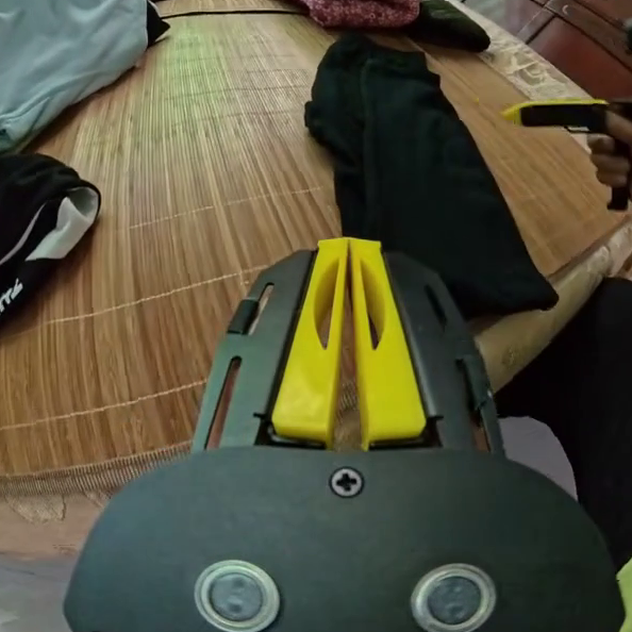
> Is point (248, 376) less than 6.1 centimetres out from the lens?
no
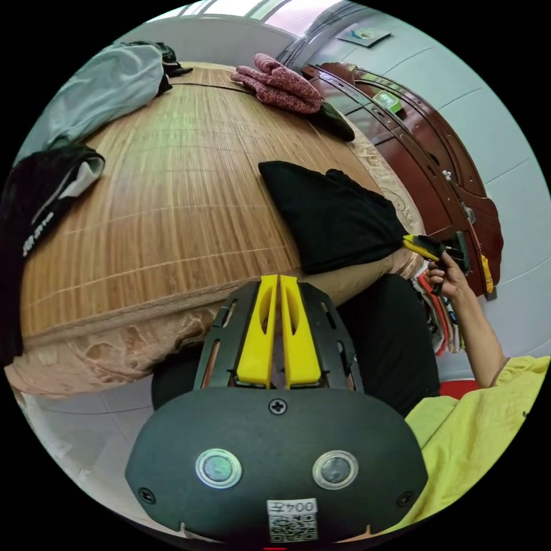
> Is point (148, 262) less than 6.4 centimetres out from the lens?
no
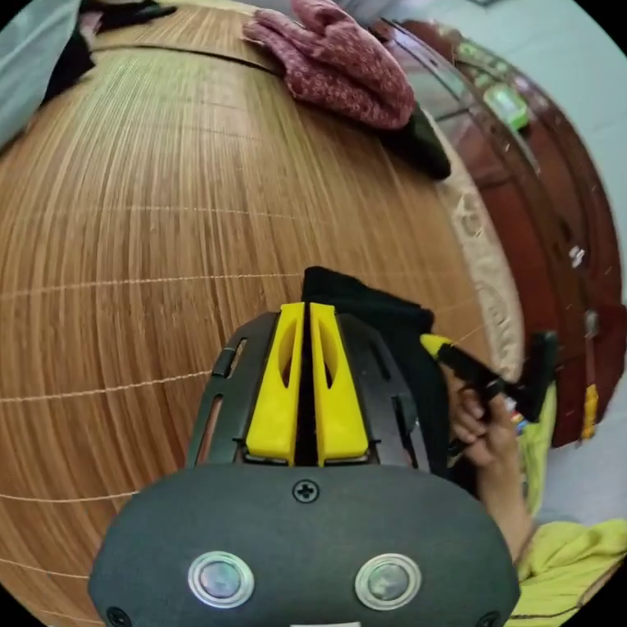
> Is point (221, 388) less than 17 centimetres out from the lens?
yes
